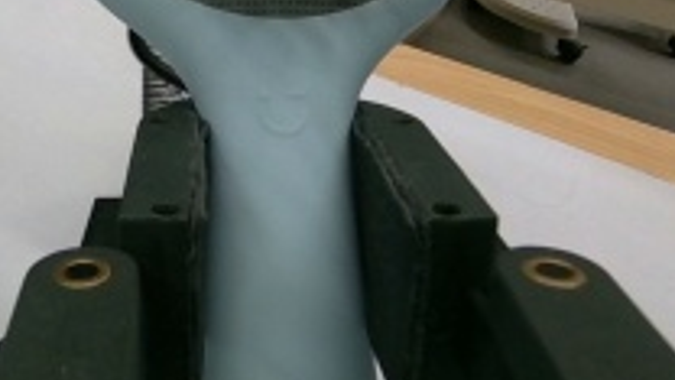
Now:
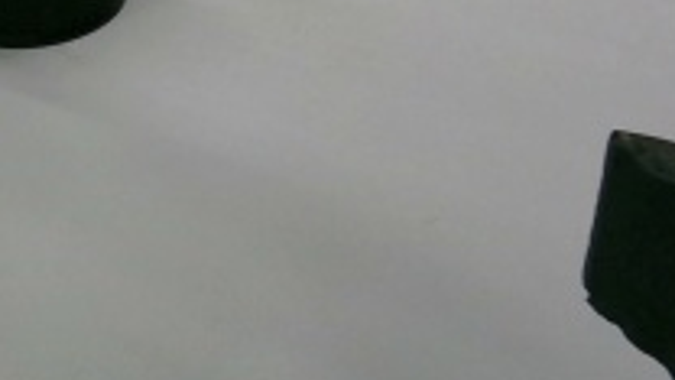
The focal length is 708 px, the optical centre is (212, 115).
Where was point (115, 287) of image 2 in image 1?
out of view
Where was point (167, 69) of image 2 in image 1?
hidden
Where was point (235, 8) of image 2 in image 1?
hidden
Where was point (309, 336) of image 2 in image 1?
out of view
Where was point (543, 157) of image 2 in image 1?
out of view
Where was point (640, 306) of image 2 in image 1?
on the gripper
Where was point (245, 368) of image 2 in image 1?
out of view
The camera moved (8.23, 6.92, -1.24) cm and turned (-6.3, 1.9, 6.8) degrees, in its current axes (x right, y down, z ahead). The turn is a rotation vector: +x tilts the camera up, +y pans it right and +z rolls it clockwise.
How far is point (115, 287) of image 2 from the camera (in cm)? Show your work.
Same point in image 1: out of view, so can't triangulate
Depth by eye ≈ 20.3 cm
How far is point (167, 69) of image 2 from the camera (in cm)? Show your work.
Same point in image 1: hidden, so can't triangulate
Depth by eye ≈ 28.6 cm
